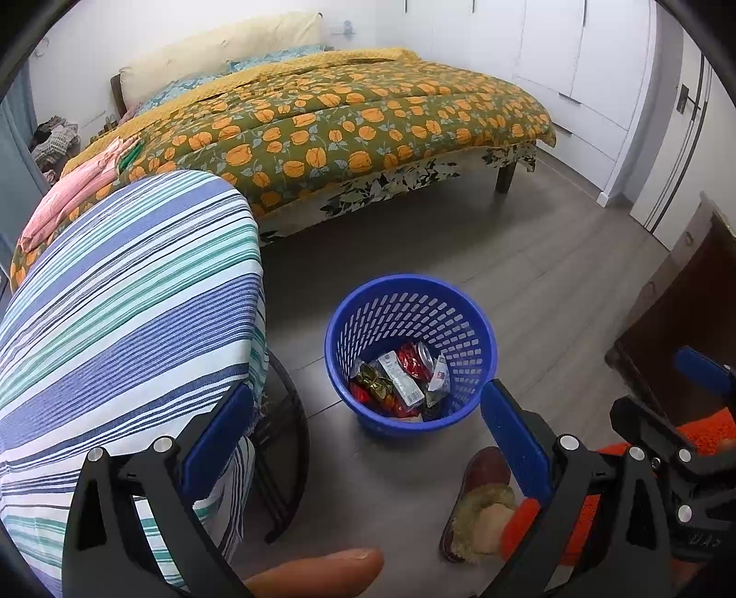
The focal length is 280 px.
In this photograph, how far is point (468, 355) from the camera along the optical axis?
1.524 ft

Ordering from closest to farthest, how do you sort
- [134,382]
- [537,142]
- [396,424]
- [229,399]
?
[229,399], [134,382], [396,424], [537,142]

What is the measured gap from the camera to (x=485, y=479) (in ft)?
1.40

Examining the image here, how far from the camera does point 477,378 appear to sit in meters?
0.40

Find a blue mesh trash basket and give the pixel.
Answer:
(478, 340)

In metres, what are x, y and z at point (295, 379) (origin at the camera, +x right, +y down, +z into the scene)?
(-0.168, 0.167, 0.624)

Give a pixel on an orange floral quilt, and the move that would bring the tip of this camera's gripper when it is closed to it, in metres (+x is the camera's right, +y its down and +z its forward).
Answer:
[349,123], offset (-0.038, -0.418, 0.367)

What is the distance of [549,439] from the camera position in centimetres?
6.7

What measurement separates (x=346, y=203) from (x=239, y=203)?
0.47 metres

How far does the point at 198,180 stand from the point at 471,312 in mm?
457

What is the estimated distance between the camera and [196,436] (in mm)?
69

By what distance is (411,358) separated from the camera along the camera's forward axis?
0.54 metres

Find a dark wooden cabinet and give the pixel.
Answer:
(680, 322)

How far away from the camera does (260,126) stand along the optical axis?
447 millimetres

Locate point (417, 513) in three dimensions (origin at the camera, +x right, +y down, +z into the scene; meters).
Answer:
(0.102, 0.418, 0.456)

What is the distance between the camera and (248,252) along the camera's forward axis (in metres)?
0.21

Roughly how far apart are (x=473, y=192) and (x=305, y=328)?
894mm

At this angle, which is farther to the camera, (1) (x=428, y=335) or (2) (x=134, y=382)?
(1) (x=428, y=335)

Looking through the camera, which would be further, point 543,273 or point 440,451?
point 543,273

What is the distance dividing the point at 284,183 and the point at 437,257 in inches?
20.50
